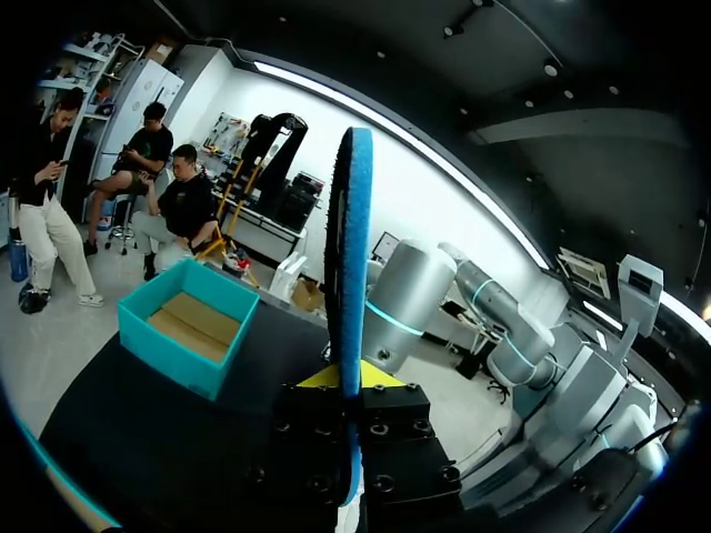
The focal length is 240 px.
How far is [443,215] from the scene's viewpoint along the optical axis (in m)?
3.314

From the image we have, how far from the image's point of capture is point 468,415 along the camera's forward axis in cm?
227.2

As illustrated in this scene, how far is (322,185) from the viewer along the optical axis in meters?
2.715

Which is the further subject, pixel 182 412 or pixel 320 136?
pixel 320 136

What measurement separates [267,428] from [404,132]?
3.028 meters

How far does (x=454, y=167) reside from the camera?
2633mm

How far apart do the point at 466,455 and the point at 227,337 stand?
2391 mm

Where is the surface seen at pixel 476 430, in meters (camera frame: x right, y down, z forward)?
(1.453, 1.879, 2.039)

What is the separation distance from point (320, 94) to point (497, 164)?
2.708 m

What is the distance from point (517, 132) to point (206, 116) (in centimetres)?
402.8

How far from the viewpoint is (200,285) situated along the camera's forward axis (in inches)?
27.22

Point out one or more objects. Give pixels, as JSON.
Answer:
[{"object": "insole", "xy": [352, 267]}]

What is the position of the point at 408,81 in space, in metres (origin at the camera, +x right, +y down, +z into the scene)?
(0.708, -2.479, 2.244)

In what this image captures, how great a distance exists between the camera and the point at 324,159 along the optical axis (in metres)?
2.863

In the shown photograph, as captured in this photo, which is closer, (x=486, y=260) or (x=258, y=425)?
(x=258, y=425)

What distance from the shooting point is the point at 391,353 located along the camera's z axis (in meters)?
0.300

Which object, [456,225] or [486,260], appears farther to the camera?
[486,260]

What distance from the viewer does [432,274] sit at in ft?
0.957
